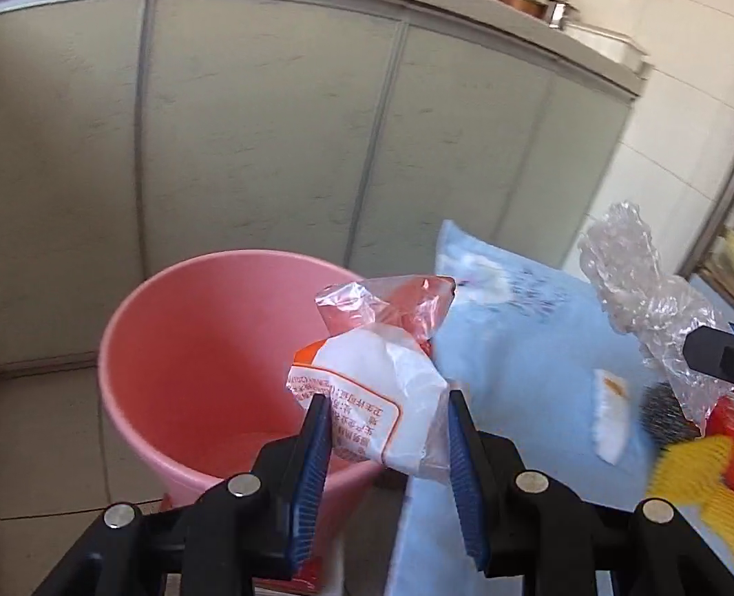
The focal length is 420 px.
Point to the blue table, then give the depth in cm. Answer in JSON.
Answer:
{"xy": [531, 356], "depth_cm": 33.0}

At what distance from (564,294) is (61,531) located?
0.794 m

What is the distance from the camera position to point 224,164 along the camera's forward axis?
61.3 centimetres

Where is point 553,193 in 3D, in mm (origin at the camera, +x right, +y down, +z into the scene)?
(482, -273, 1005)

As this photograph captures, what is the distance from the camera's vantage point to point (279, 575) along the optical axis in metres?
0.066

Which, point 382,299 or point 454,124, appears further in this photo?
point 454,124

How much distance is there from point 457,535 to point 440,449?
0.395 feet

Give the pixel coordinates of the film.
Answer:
[641,280]

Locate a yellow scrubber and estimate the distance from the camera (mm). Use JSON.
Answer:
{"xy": [705, 488], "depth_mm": 215}

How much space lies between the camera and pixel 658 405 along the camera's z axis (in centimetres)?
26.0

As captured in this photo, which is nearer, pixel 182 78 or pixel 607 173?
pixel 182 78

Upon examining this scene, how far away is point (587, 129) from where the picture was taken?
2.965ft

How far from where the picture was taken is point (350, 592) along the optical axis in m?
0.526

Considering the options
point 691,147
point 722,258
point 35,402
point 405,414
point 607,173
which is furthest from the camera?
point 607,173

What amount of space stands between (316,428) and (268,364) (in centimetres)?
31.6

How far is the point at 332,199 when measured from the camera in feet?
2.443

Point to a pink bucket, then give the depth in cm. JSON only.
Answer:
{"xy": [200, 356], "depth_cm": 36.2}

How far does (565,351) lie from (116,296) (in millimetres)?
696

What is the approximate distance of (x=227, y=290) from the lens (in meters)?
0.350

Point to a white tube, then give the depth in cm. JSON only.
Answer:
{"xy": [610, 414], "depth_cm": 26.8}

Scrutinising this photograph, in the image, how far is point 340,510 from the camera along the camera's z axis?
0.798 ft

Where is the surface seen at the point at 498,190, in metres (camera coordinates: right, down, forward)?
(0.297, -0.246, 0.913)

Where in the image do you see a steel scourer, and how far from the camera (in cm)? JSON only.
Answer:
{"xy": [665, 414], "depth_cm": 25.6}
